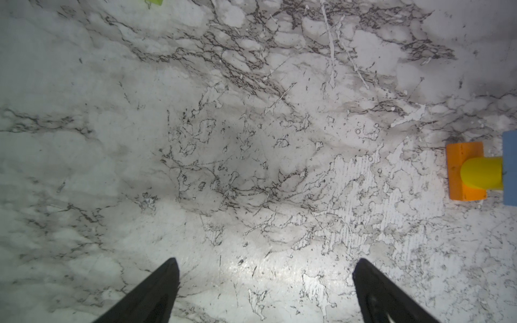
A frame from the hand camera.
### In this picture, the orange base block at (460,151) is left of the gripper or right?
right

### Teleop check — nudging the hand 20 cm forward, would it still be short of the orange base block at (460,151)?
no

